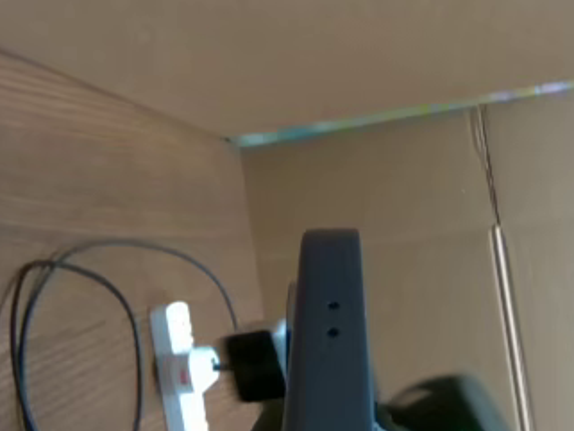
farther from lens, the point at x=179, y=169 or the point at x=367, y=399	point at x=179, y=169
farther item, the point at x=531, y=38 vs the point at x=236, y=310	point at x=236, y=310
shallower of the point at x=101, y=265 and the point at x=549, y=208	point at x=101, y=265
